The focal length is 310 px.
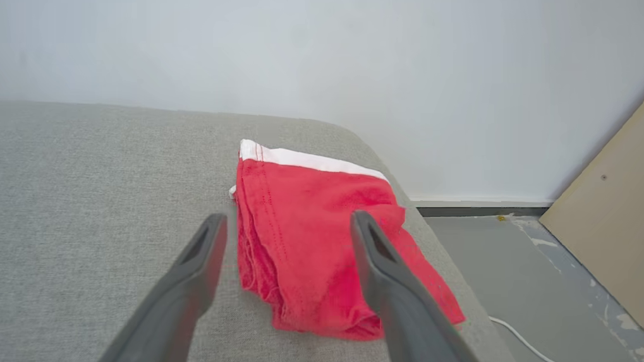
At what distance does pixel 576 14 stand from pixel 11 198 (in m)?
0.891

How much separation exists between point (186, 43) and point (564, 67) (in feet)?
2.455

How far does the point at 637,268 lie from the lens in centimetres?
76.1

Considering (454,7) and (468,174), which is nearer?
(454,7)

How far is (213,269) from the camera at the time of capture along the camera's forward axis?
0.293ft

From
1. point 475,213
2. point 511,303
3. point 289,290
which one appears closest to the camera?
point 289,290

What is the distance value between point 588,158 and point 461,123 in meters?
0.475

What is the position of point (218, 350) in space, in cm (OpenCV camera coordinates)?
(-6.0, 10.0, 16.8)

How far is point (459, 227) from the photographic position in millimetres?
880

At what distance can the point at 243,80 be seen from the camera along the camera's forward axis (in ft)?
1.784

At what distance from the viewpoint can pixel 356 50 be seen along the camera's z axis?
56.7 cm

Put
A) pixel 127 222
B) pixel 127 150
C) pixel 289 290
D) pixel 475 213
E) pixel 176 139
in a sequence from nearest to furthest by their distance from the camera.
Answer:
pixel 289 290 < pixel 127 222 < pixel 127 150 < pixel 176 139 < pixel 475 213

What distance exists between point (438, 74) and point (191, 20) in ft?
1.473

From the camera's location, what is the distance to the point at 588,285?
2.641ft

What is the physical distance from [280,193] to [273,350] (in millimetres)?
106

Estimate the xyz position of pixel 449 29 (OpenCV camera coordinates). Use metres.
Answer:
(0.224, -0.267, 0.588)

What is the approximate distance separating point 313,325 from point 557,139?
35.71 inches

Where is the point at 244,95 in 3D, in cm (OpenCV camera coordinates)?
(-13.7, -15.1, 55.9)

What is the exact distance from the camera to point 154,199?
24.4cm

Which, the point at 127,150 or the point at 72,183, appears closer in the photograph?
the point at 72,183

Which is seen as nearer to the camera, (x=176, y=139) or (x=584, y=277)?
(x=176, y=139)

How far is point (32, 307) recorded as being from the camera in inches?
6.15

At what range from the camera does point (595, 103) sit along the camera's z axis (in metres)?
0.777
